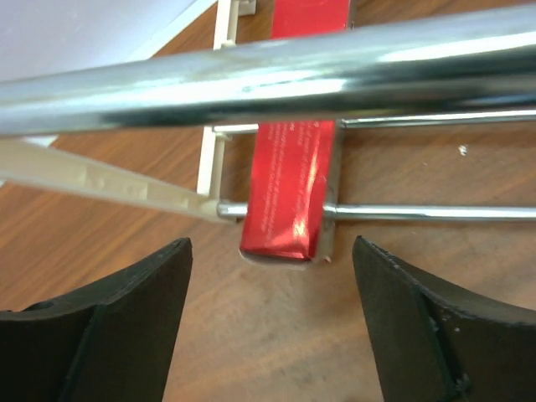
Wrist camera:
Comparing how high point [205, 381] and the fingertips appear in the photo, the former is lower.
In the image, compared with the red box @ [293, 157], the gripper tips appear lower.
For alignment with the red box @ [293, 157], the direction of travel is right.
